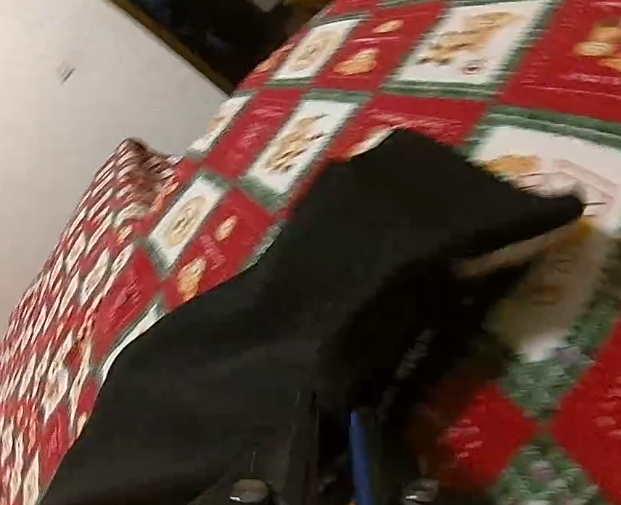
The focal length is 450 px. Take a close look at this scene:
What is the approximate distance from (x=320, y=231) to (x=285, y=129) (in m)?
0.187

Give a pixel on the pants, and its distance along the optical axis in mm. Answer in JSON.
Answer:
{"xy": [323, 296], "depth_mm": 164}

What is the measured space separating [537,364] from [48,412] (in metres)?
0.558

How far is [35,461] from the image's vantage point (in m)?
0.431

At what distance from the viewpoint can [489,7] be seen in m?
0.235

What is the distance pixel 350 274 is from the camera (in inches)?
6.39

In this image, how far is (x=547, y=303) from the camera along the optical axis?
4.61 inches

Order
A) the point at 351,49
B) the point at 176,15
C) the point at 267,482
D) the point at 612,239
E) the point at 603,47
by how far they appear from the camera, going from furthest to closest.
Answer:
the point at 176,15 > the point at 351,49 > the point at 603,47 > the point at 612,239 > the point at 267,482

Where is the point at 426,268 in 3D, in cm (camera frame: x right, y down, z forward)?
(3.3, 0.4, 12.3)

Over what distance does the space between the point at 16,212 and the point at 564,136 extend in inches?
99.20

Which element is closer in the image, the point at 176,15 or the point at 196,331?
the point at 196,331

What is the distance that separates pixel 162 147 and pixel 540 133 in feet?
8.019

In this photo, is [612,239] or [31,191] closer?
[612,239]

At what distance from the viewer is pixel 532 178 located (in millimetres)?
147

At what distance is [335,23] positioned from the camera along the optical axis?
1.355ft

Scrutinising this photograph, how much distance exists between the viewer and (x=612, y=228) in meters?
0.113

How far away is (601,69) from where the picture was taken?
14.7 cm

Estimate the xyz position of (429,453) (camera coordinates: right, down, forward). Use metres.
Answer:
(0.035, 0.058, 0.117)
